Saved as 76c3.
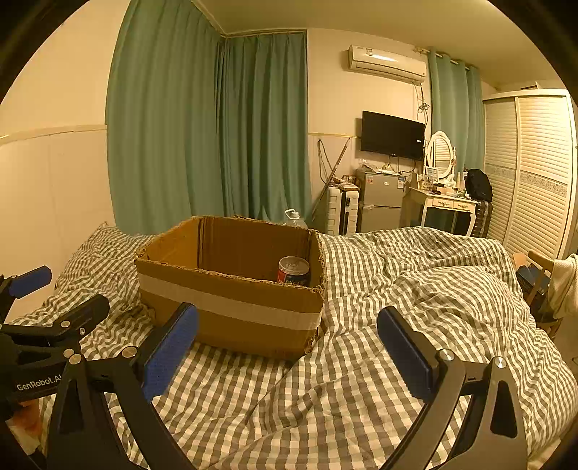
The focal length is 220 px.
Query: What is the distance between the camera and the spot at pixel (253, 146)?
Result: 220 cm
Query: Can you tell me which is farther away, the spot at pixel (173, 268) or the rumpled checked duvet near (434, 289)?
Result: The rumpled checked duvet near (434, 289)
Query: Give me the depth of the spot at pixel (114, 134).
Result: 78 cm
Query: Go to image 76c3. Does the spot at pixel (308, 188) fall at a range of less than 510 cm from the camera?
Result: Yes
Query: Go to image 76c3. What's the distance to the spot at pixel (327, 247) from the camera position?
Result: 63 cm
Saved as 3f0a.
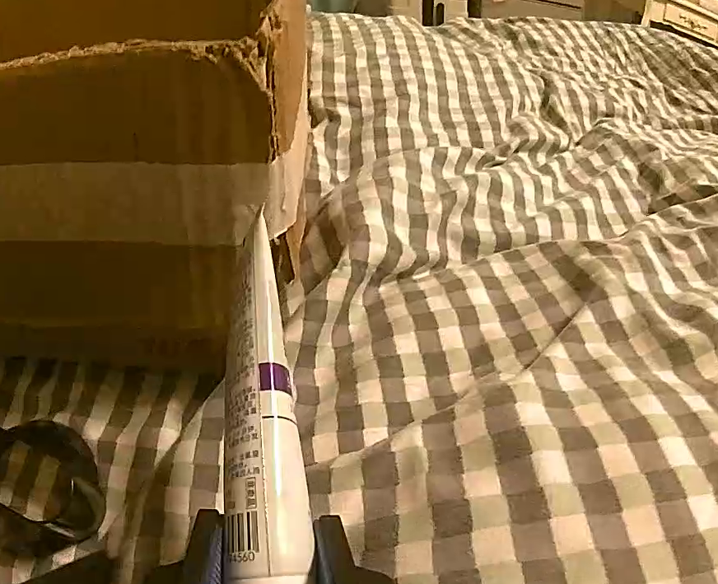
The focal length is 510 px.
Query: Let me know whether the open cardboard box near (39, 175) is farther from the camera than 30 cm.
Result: No
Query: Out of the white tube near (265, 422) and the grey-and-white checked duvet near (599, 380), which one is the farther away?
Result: The grey-and-white checked duvet
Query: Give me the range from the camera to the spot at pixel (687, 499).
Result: 10 cm
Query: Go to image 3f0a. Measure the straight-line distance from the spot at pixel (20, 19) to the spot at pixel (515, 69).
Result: 42 cm
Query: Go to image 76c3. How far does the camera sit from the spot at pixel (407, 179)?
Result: 212 cm
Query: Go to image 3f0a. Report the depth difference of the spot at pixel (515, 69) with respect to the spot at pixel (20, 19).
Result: 17 cm
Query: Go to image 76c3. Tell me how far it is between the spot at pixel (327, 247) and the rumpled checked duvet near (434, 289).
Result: 32 cm
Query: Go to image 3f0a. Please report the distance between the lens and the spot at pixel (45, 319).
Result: 18 cm
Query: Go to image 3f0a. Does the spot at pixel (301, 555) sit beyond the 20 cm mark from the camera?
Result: No
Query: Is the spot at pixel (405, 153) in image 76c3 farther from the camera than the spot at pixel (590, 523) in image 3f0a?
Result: Yes
